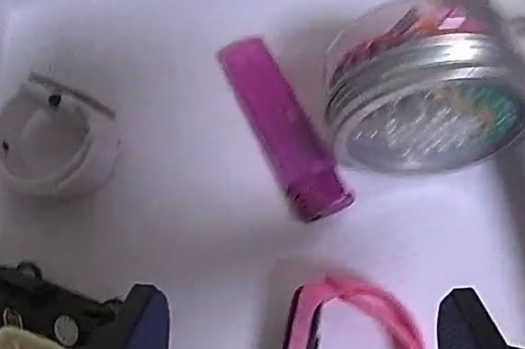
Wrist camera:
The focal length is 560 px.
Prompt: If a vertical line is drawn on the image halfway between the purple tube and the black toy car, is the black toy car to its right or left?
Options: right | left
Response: left

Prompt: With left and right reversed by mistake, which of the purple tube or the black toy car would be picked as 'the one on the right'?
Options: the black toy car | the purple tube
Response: the black toy car

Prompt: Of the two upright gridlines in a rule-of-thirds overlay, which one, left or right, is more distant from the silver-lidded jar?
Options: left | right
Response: left

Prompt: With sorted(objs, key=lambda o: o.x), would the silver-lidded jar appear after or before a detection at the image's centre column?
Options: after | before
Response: after

